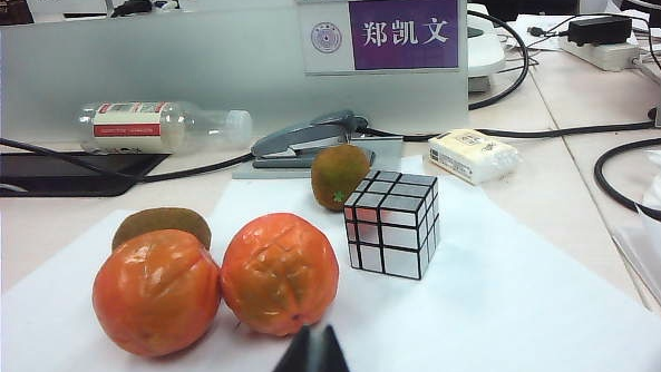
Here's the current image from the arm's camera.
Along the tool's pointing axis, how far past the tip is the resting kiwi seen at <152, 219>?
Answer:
22.6 centimetres
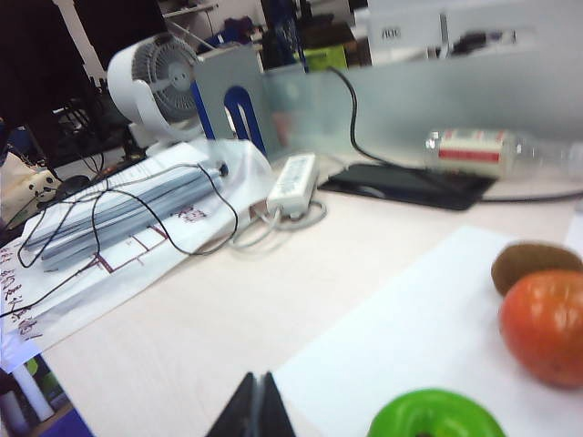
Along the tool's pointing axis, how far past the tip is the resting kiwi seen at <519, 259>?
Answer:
21.5 centimetres
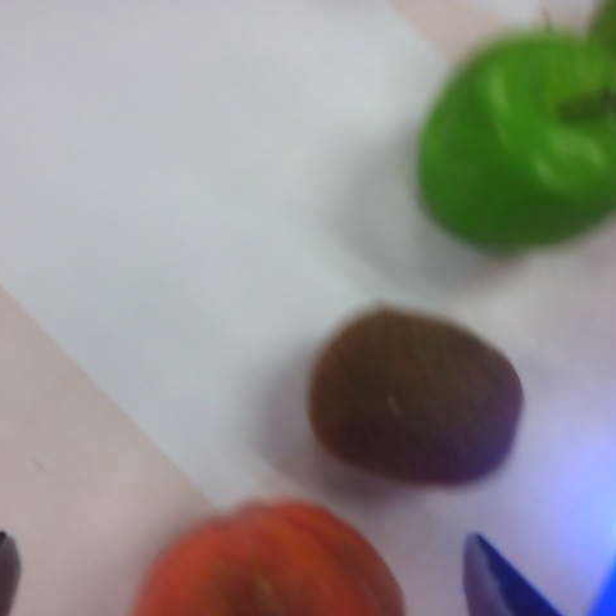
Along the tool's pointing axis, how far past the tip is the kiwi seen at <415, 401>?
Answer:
7.7 centimetres
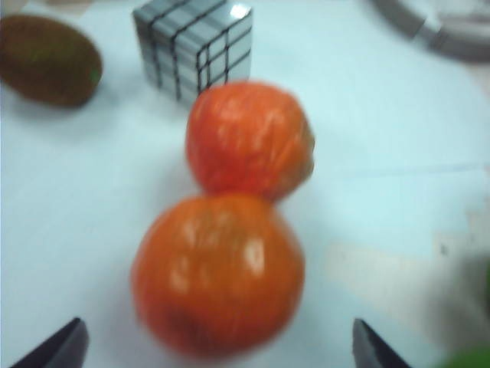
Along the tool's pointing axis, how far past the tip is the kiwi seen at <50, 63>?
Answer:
15.9 centimetres
